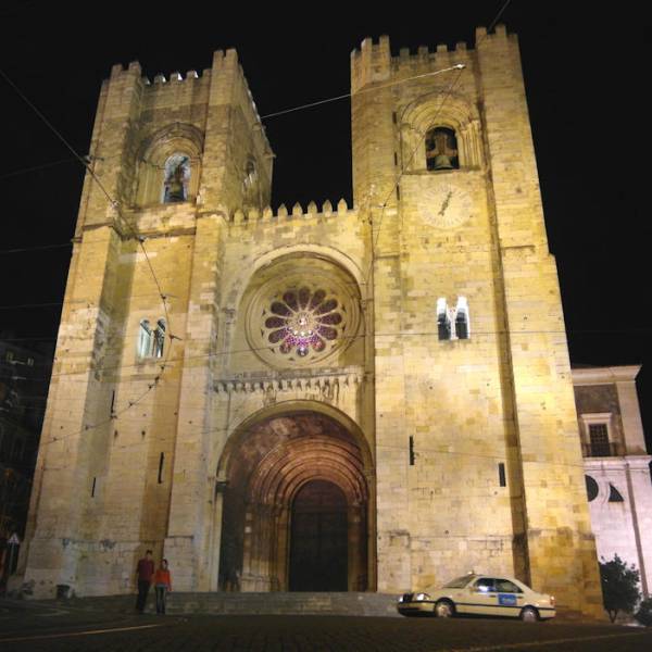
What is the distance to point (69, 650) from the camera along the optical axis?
4.17 m

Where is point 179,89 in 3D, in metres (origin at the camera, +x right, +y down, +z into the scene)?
(-4.59, -7.42, 20.62)

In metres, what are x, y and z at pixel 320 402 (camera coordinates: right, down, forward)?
(-0.14, 1.83, 15.66)

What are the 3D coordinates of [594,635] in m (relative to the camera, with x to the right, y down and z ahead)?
(2.78, 3.19, 6.78)

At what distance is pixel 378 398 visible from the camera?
48.8ft

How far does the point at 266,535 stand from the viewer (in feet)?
57.0

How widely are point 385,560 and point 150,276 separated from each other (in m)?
9.76

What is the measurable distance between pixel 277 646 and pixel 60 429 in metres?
12.7

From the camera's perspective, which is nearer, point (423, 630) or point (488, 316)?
point (423, 630)

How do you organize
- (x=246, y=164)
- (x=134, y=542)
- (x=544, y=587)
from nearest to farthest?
1. (x=544, y=587)
2. (x=134, y=542)
3. (x=246, y=164)

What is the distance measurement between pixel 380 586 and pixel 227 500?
451 cm

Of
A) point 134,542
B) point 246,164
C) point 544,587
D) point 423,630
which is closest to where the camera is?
point 423,630

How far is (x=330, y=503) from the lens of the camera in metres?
18.4

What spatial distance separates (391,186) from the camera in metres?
17.3

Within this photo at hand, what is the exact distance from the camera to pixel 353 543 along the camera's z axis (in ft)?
55.8

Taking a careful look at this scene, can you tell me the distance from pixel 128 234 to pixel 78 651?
15.8 m

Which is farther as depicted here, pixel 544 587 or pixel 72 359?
pixel 72 359

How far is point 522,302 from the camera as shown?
1525 cm

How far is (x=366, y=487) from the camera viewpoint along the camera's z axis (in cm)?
1689

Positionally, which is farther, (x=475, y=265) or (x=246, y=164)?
(x=246, y=164)

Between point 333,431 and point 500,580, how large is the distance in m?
6.86

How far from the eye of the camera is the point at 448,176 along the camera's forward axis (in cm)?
1759

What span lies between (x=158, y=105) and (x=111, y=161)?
271cm
